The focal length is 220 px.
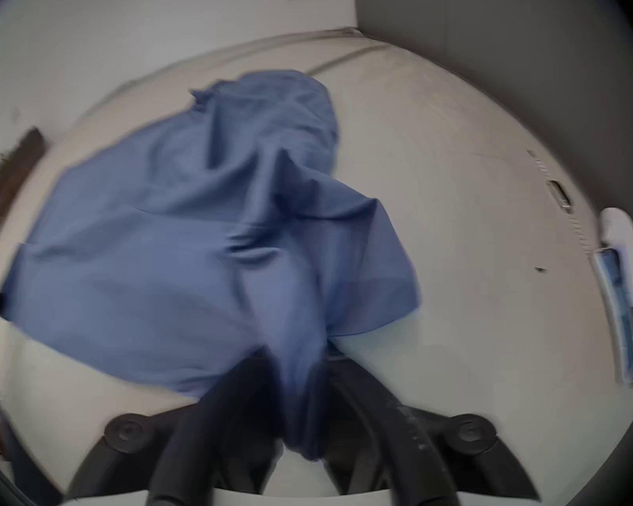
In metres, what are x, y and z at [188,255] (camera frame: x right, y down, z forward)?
(-0.091, 0.002, 0.143)

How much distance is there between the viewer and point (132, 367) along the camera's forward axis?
10.7 centimetres

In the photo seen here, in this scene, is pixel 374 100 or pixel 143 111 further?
pixel 143 111

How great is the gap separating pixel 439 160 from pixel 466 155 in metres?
0.046

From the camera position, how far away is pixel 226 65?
0.453 meters

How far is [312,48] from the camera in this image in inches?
18.78

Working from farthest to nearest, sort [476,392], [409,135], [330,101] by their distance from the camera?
[330,101], [409,135], [476,392]

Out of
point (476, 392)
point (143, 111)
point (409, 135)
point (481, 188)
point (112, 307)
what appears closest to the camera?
point (476, 392)

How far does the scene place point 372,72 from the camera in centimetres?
33.1

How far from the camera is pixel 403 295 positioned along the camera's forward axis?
0.124m

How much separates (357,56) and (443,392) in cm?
63.8

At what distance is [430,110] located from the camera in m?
0.248

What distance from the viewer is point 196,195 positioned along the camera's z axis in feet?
0.539

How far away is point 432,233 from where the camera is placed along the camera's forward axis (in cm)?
16.0

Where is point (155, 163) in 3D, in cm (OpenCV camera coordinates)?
(-19.5, -10.8, 21.0)

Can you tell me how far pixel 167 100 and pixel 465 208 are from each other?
0.593 meters

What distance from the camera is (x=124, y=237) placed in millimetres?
156

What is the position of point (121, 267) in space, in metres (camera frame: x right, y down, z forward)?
(-0.165, 0.014, 0.142)

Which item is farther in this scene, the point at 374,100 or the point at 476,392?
the point at 374,100

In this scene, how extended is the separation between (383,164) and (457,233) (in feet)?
0.301

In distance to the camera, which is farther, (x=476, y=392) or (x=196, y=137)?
(x=196, y=137)

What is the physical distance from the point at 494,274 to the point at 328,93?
30.0cm

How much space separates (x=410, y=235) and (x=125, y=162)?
37.0cm
